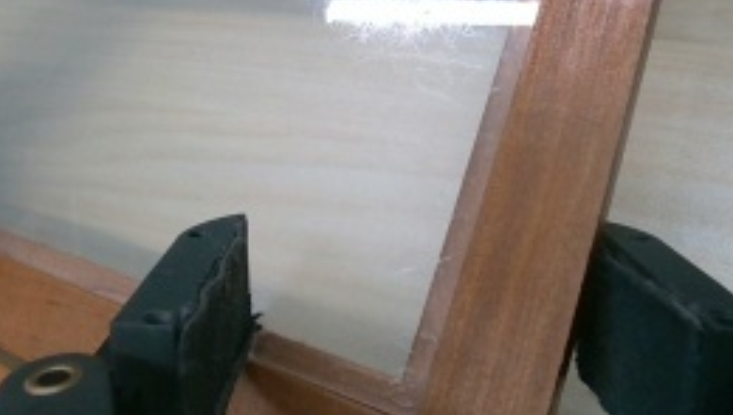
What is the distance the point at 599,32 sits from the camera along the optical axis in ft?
0.313

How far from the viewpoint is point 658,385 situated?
0.239 feet

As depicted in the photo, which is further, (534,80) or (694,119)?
(694,119)

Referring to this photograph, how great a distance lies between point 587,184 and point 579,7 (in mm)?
31

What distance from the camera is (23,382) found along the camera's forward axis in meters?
0.064

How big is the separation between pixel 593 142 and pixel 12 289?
118mm

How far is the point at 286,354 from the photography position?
97 mm

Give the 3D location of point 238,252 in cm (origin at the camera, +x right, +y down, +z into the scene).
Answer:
(-2.0, 0.7, 9.5)

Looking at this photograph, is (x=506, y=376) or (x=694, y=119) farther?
(x=694, y=119)

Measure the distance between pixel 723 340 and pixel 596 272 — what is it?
0.021m

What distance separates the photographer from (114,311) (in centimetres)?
11.5

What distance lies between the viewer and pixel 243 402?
9.1cm

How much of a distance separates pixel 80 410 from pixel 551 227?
6.3cm

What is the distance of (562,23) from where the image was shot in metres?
0.098

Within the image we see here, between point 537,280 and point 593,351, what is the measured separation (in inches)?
0.53

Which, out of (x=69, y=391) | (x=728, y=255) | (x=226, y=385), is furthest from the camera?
(x=728, y=255)

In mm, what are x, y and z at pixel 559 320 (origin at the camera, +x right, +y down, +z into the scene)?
(26, 15, 82)

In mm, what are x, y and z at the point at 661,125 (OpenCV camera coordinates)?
(76, -21, 158)

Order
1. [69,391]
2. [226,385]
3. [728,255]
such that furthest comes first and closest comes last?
1. [728,255]
2. [226,385]
3. [69,391]

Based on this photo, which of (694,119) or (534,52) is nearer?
(534,52)

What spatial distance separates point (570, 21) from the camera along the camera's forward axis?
98 millimetres

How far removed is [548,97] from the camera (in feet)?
0.310

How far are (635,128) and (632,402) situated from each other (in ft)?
0.330
